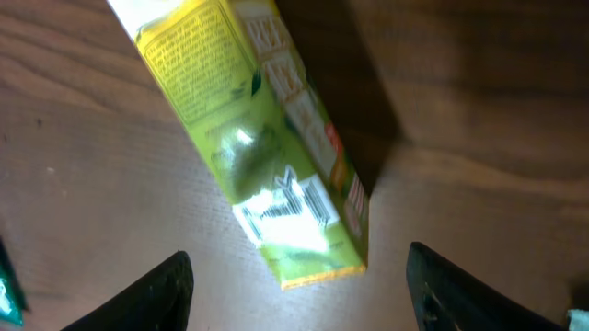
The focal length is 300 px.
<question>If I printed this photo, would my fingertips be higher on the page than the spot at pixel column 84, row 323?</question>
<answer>yes</answer>
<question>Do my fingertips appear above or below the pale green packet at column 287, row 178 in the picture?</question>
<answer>below</answer>
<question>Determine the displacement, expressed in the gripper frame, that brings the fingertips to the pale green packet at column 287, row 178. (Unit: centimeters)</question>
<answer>0.1 to the left, 2.4 up, 1.9 forward</answer>
